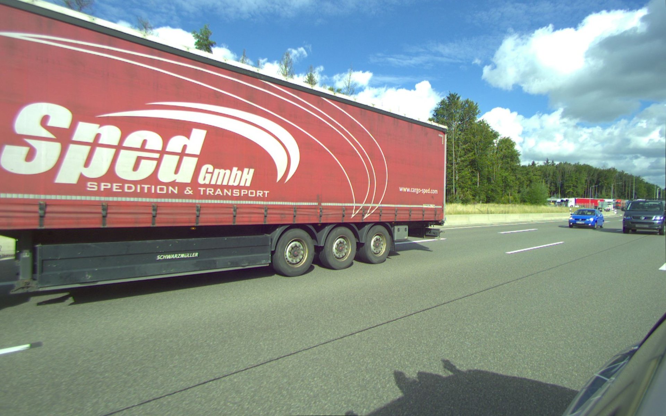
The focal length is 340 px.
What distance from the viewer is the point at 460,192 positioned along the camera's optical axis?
76122mm

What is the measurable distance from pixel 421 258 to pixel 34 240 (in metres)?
8.35

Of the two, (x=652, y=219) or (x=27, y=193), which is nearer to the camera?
(x=27, y=193)

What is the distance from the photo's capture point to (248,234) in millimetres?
6827

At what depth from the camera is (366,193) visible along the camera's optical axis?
8.45m

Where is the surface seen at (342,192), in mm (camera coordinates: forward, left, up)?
(7950, -333, 253)

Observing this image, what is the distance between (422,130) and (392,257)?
11.9 ft

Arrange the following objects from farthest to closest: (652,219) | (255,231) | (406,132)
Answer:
1. (652,219)
2. (406,132)
3. (255,231)

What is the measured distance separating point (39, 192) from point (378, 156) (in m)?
6.68

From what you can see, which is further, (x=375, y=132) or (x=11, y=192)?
(x=375, y=132)

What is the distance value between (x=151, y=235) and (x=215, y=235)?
1091 mm

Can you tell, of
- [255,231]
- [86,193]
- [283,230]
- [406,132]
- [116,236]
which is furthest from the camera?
[406,132]

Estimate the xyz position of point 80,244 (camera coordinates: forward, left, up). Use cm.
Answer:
(495, 357, -56)

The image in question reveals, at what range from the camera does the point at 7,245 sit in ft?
15.4

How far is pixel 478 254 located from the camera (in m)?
10.5

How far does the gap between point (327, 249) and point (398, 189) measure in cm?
252

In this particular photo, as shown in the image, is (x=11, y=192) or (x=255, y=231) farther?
(x=255, y=231)

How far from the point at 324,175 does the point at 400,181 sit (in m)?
2.67

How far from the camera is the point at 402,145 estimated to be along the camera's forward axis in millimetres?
9387

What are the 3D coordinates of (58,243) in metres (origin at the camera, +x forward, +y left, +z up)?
(5.42, 4.25, -0.61)

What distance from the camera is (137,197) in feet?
17.0

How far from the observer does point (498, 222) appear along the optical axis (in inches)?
1178

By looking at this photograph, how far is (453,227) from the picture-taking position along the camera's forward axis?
2342cm
